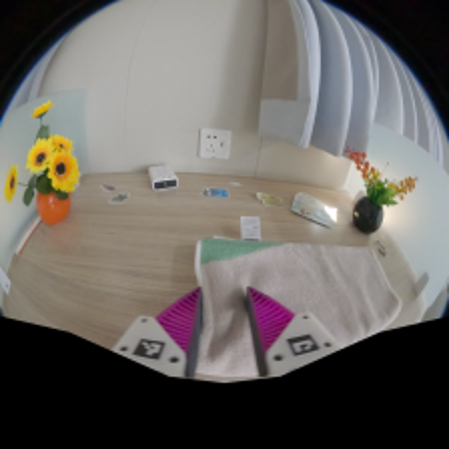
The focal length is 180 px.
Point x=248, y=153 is 3.0 inches above the table.
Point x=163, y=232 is 0.0 inches above the table.
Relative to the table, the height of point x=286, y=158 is 3.1 inches.
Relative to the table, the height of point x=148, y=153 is 2.4 inches.
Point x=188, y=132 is 4.9 inches above the table.
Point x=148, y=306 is 0.0 inches above the table.
